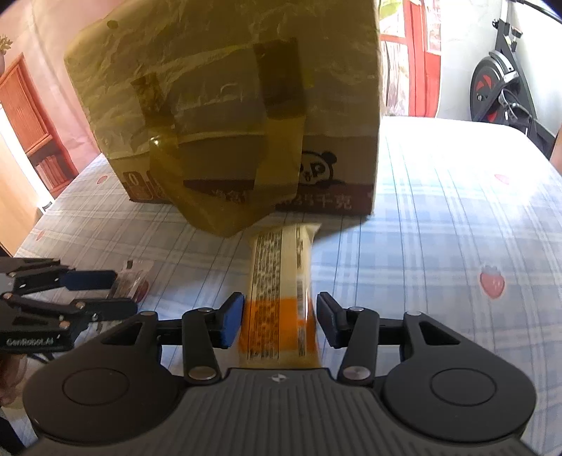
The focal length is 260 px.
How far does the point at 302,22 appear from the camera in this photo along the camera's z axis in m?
0.114

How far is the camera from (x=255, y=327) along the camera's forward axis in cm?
11.9

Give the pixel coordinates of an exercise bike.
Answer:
[499,88]

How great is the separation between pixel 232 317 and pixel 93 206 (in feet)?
1.188

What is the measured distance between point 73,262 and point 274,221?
0.261 m

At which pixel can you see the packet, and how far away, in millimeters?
(135, 284), 202 millimeters

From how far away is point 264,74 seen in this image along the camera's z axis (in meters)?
0.145

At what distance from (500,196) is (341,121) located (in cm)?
20.0

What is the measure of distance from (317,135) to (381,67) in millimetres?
66

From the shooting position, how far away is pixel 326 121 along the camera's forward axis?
16.1 cm

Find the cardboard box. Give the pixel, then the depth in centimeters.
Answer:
(228, 88), 15.7 centimeters

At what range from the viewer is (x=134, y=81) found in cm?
16.5

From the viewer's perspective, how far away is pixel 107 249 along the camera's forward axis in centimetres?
25.8

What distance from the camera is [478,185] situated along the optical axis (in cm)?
21.8

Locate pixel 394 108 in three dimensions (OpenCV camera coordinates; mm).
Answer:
(273, -298, 526)

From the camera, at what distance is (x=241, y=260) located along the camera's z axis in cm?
21.2

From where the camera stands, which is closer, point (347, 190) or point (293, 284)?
point (293, 284)

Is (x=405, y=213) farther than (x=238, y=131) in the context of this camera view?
Yes

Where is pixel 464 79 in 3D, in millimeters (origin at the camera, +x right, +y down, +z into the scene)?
(1052, -878, 1011)

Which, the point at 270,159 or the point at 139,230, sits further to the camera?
the point at 139,230
